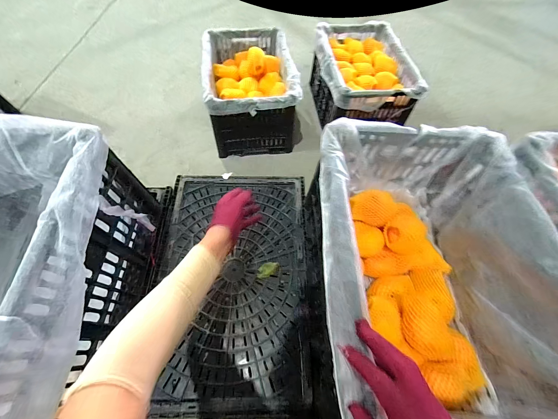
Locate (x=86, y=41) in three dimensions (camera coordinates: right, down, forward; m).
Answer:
(-1.276, -1.118, 1.593)

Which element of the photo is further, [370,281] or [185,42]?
[185,42]

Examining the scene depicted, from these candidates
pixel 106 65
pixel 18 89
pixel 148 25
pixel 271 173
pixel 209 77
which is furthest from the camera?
pixel 148 25

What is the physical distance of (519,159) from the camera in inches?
18.75

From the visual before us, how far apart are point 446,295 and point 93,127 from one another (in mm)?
786

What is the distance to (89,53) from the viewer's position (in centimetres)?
151.0

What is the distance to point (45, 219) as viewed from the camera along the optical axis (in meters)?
0.349

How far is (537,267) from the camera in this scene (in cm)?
36.6

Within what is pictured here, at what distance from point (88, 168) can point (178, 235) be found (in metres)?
0.294

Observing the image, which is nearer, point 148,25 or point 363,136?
point 363,136

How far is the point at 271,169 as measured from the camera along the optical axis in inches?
44.02

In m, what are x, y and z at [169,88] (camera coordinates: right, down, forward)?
(-0.615, -0.678, 1.346)

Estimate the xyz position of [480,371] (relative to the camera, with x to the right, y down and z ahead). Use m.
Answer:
(0.379, 0.305, 0.452)

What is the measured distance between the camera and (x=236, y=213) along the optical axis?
0.450m

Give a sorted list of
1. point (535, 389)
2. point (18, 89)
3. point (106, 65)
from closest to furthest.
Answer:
point (535, 389) < point (18, 89) < point (106, 65)

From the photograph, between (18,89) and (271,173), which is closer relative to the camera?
(271,173)

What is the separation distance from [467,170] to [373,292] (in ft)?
1.079

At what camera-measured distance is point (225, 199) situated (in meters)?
0.470

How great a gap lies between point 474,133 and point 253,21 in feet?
6.244

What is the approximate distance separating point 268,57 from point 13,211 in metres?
0.987

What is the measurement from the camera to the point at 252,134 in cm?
104.2

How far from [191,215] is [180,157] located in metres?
0.486

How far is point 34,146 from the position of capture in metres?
0.446
